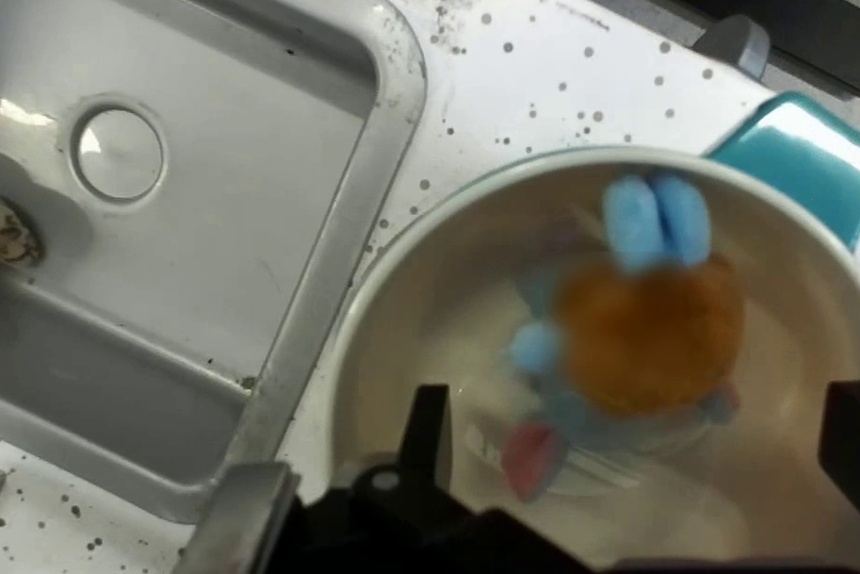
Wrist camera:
(1) What's the depth to the drain in centimeters?
Solution: The drain sits about 29.0cm away.
(2) Does the width of the drain exceed 2.1cm?
Solution: yes
